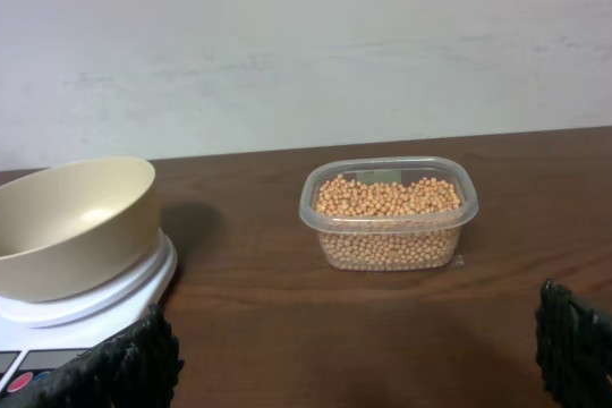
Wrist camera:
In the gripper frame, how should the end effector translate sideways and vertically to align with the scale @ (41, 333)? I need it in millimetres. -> left: 245 mm; down: 147 mm
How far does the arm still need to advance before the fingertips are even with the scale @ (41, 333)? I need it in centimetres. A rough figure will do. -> 15 cm
